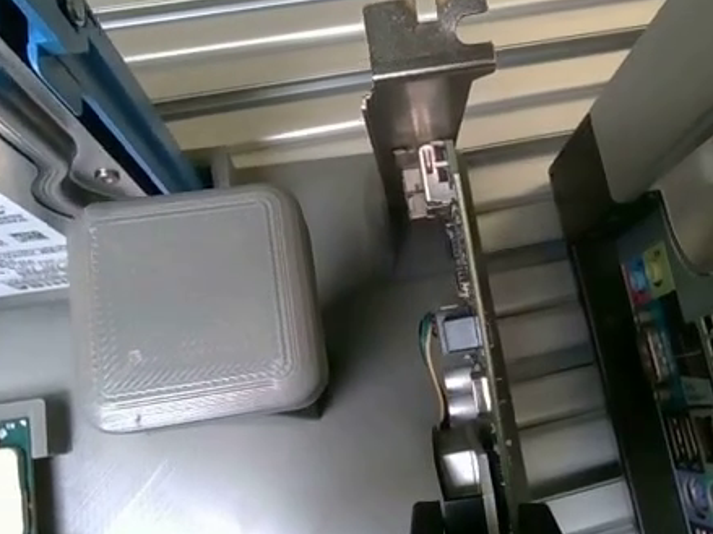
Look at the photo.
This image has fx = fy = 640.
**The grey block at column 195, row 302 narrower than 7 cm? (Y/N)**
Y

**What depth direction, closer to the camera or farther from it, takes the gpu to the grey block at column 195, row 302?**
closer

**Is the gpu sitting left or right of the grey block at column 195, row 302 in the photo?**
right

